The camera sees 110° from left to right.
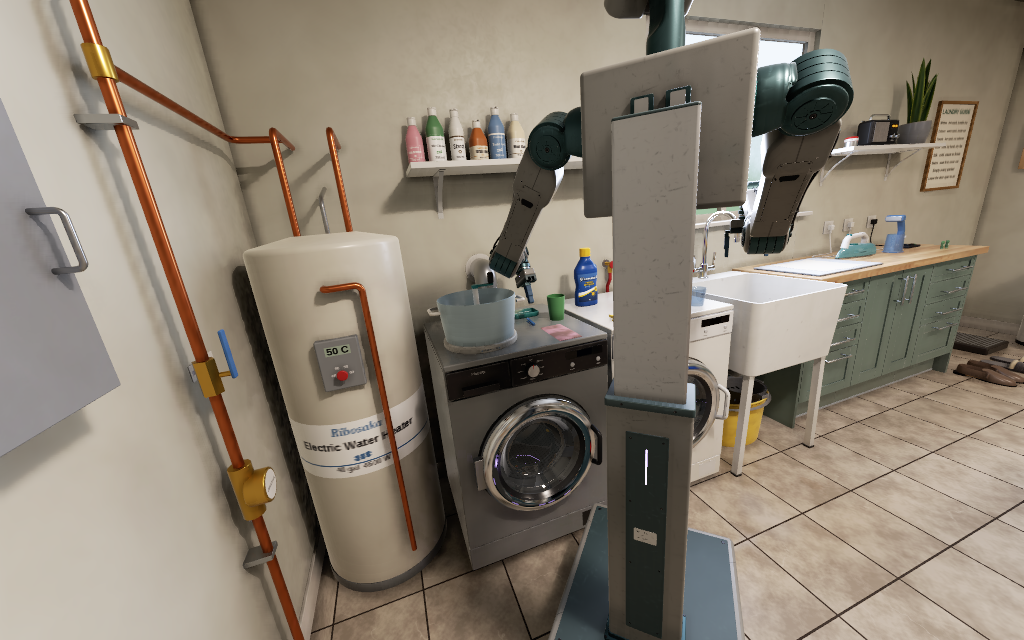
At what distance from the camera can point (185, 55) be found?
3.544 ft

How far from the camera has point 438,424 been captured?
1.826 meters

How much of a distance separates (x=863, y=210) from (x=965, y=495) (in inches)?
74.57

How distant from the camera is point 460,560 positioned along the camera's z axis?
56.03 inches

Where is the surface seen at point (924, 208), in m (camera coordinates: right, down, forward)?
(3.145, -0.850, 2.751)

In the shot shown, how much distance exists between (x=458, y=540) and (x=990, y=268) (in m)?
4.692

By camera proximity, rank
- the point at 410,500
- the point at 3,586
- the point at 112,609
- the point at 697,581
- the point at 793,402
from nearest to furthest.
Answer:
the point at 3,586 → the point at 112,609 → the point at 697,581 → the point at 410,500 → the point at 793,402

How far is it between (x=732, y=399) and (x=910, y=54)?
8.422 ft

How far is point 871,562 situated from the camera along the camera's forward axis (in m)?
1.277

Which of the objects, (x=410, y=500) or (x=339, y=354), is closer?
(x=339, y=354)

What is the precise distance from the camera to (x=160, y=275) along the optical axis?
0.776 m

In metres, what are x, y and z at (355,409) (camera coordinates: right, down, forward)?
(-0.497, 0.284, 1.145)

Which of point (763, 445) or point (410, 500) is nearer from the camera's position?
point (410, 500)

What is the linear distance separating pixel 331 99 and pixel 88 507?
1395 millimetres

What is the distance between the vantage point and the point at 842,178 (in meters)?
2.380

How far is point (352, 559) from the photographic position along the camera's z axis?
4.252ft

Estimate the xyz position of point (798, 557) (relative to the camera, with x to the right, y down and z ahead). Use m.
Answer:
(1.046, 0.867, 1.318)

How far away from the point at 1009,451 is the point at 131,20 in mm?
3638

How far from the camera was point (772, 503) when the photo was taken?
1557 mm

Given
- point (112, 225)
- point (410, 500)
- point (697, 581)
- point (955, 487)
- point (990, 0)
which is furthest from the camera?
point (990, 0)

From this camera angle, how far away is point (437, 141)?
4.757 ft

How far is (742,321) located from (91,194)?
195.6cm

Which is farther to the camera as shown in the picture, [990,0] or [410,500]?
[990,0]
